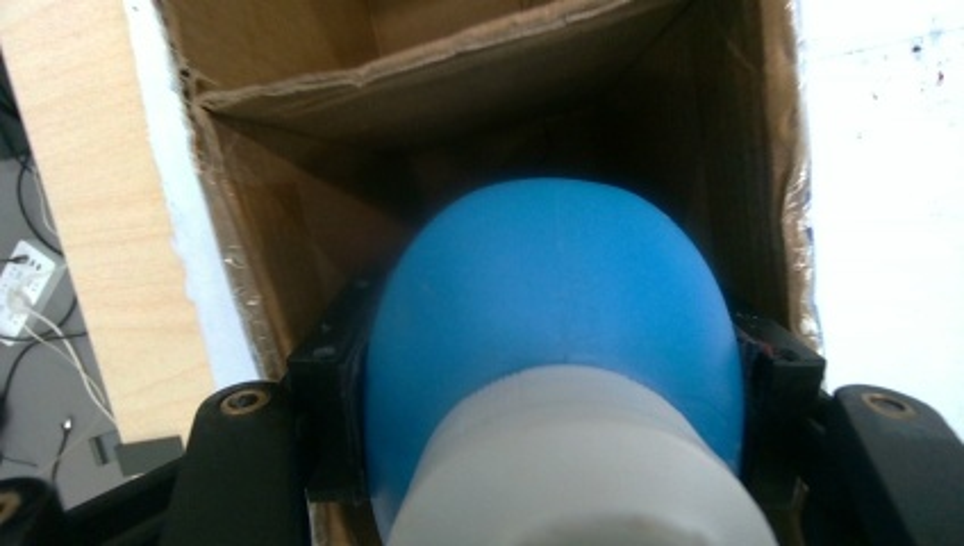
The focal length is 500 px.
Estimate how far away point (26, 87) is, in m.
0.28
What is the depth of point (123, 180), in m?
0.28
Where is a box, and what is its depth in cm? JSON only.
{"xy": [665, 83], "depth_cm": 12.1}
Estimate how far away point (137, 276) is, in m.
0.29
